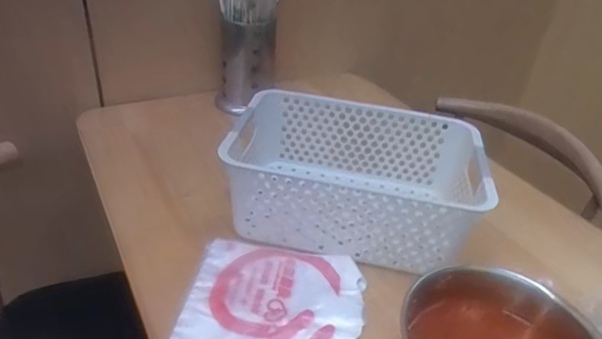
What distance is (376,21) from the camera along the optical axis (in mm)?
1120

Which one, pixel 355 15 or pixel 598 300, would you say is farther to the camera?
pixel 355 15

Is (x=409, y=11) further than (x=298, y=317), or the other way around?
(x=409, y=11)

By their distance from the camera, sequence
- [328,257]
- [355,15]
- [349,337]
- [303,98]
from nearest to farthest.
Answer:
[349,337] → [328,257] → [303,98] → [355,15]

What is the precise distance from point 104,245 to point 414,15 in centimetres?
92.1

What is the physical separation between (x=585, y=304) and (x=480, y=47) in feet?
3.409

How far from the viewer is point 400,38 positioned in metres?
1.202

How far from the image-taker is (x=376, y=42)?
1.169 meters

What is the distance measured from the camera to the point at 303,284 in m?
0.505

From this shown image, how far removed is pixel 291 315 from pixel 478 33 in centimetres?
113.7

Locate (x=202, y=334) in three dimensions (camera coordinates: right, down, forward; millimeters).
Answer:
(-94, 158, 440)

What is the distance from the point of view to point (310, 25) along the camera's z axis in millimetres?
947

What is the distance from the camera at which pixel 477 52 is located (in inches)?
53.04

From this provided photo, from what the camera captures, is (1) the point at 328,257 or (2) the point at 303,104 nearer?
(1) the point at 328,257

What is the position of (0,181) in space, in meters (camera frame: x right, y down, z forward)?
(-0.454, 0.019, 0.693)

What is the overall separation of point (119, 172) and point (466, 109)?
2.385ft

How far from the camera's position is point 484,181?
50.8cm

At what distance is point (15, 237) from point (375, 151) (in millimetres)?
599

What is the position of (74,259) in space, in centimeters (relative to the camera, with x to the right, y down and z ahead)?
(-39.6, 15.6, 80.0)

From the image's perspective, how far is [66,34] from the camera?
668mm

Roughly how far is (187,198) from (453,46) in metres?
0.998

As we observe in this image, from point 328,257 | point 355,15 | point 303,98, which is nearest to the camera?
point 328,257

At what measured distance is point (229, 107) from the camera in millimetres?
798
